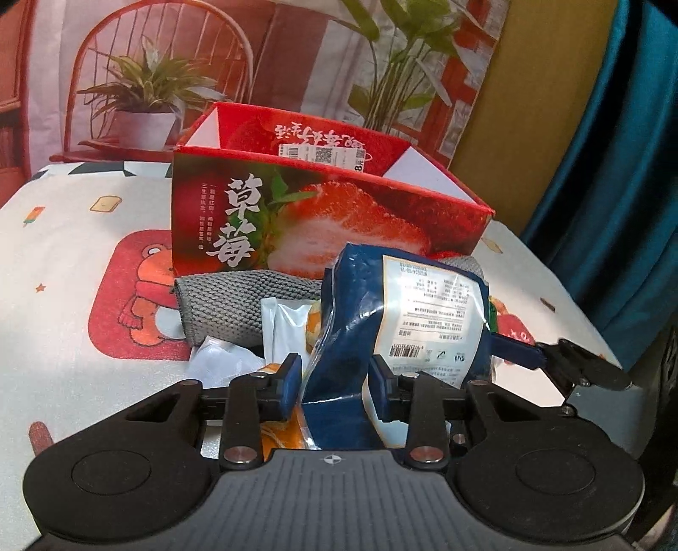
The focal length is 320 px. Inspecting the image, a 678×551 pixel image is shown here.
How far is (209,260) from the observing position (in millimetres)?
258

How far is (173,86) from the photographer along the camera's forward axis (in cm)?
44.6

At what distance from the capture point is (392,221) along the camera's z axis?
0.267 meters

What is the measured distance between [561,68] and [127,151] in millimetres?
1000

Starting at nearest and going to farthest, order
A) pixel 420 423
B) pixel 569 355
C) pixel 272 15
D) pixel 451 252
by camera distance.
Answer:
1. pixel 420 423
2. pixel 569 355
3. pixel 451 252
4. pixel 272 15

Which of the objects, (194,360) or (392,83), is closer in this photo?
(194,360)

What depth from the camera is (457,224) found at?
0.283 meters

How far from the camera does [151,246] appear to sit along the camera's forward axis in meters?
0.286

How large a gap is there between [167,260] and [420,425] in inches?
11.21

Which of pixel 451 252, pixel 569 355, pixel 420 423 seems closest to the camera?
pixel 420 423

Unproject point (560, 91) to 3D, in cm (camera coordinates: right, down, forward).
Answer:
(55.0, -46.6, 52.4)

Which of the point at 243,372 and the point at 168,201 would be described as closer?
the point at 243,372

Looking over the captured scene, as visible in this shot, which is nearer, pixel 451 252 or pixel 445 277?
pixel 445 277

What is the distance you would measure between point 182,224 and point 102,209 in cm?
18.7

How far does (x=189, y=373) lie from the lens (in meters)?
0.186

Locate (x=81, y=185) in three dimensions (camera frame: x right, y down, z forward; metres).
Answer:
(-0.372, -0.139, 0.335)

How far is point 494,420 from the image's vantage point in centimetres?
6.8

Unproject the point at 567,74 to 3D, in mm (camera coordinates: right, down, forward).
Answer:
(567, -508, 492)

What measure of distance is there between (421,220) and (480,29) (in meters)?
0.584

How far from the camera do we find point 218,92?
19.03 inches

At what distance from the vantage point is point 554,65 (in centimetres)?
48.9

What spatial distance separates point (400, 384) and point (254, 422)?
5.4cm

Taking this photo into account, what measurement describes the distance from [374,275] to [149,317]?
184mm
